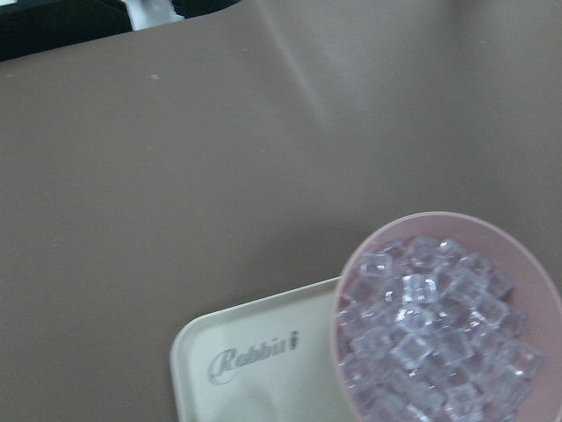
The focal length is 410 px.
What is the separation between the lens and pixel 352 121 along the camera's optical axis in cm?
49.4

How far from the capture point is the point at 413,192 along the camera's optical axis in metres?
0.470

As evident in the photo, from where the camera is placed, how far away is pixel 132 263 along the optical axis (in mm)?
402

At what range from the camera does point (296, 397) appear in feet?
1.235

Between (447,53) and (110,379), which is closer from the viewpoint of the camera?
(110,379)

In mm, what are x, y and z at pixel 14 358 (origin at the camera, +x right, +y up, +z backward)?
(-236, -128, -359)

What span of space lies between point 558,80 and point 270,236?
0.462 meters

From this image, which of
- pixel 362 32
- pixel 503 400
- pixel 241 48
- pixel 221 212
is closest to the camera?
pixel 503 400

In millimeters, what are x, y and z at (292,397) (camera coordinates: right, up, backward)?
(10, -170, -376)

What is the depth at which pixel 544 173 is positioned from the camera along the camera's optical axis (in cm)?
50.3

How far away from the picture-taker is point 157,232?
1.365 ft

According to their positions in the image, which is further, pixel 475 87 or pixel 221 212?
pixel 475 87

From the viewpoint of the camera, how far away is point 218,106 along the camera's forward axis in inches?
18.82

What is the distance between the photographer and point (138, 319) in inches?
15.11

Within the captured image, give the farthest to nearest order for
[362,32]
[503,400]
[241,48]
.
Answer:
[362,32], [241,48], [503,400]

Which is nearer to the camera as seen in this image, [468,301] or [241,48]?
[468,301]

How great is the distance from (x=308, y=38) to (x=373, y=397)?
0.428 metres

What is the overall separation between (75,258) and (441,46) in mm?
523

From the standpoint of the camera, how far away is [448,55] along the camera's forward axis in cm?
55.0

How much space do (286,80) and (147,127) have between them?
17.7 centimetres

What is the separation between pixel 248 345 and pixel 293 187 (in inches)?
6.80

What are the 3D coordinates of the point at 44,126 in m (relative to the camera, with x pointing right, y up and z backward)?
(-0.257, 0.095, -0.442)

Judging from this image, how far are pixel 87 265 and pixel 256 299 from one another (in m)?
0.167
